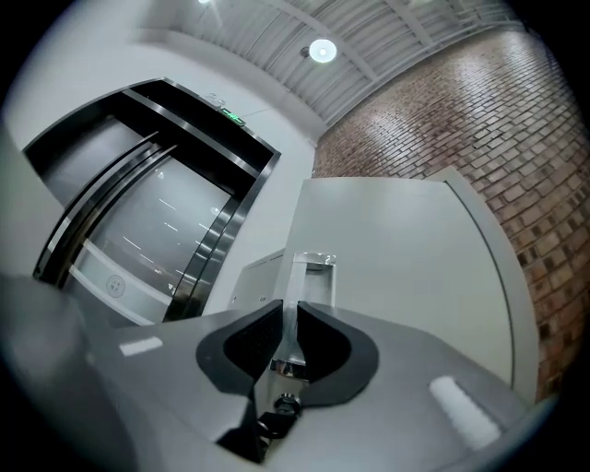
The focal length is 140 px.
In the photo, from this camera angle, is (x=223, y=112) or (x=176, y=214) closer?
(x=176, y=214)

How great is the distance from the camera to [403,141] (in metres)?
0.808

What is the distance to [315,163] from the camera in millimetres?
2076

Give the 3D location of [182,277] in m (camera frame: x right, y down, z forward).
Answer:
(-0.691, 0.273, 0.702)

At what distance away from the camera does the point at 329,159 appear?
1749mm

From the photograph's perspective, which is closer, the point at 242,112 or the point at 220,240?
the point at 220,240

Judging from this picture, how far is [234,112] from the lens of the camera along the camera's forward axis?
1390 mm

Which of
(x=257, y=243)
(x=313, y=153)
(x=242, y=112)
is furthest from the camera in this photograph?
(x=313, y=153)

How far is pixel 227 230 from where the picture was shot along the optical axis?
807 millimetres

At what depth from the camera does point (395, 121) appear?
3.262 ft

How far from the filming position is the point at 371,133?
122.4 centimetres

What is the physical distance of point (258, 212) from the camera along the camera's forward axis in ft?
3.379

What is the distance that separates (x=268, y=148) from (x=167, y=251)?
54.70 inches

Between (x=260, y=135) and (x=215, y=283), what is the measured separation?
5.630 feet

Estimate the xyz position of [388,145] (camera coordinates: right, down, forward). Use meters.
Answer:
(0.799, -0.751, 0.929)

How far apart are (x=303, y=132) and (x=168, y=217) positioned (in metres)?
2.971

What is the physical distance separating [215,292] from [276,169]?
1283 mm
